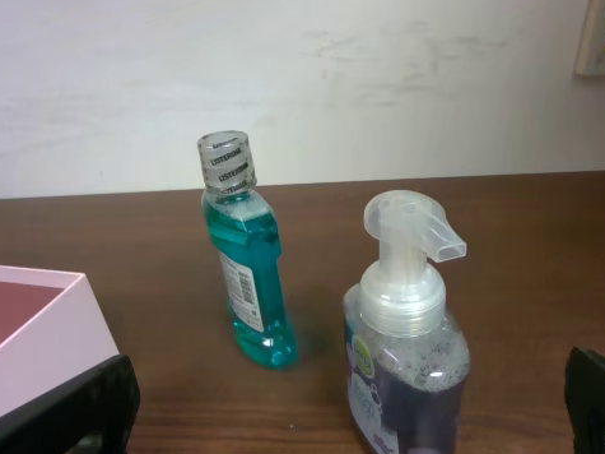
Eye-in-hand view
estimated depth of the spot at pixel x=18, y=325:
33.5 centimeters.
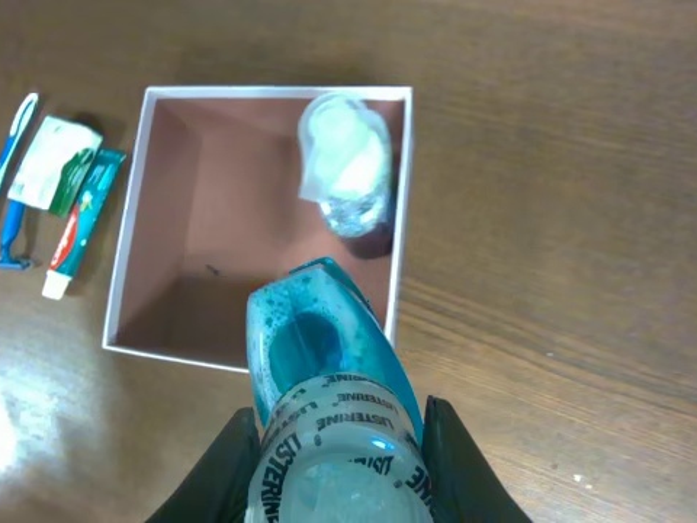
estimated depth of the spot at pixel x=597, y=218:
36.5 centimeters.
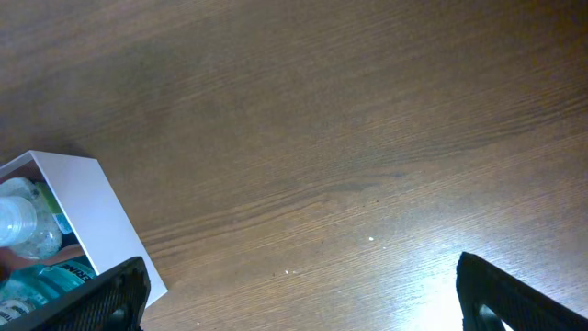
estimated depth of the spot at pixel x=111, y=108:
38.1 centimeters.
